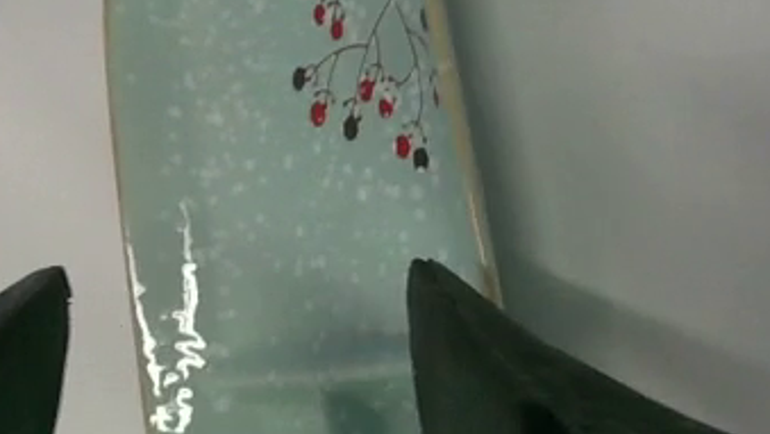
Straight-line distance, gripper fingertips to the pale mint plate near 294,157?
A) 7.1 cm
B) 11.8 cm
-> A
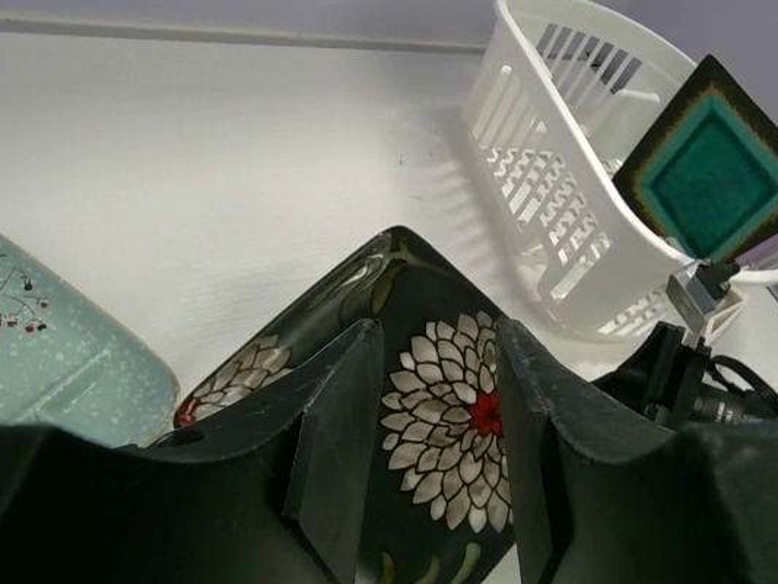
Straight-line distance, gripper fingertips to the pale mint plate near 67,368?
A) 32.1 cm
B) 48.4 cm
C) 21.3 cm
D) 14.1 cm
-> A
